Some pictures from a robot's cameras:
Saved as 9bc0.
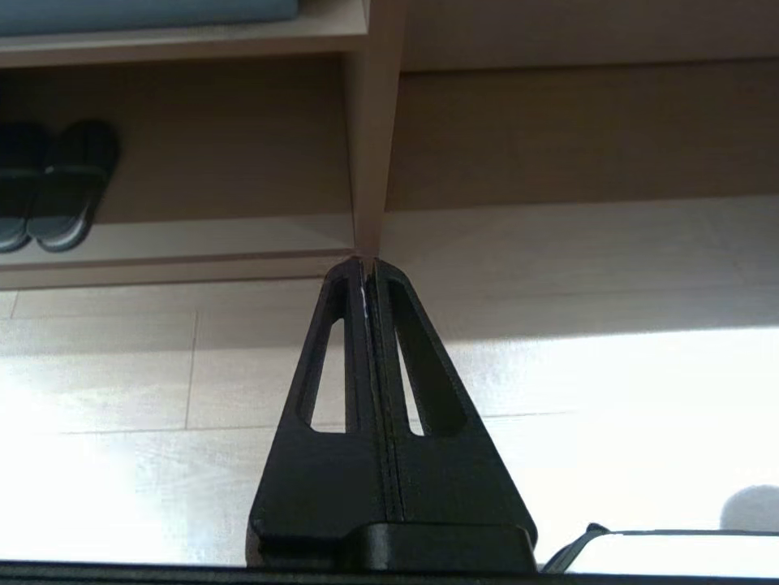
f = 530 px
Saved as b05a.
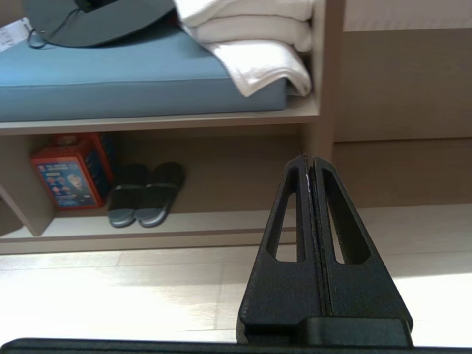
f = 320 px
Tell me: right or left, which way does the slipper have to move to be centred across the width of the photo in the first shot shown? right
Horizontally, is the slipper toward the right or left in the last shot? left
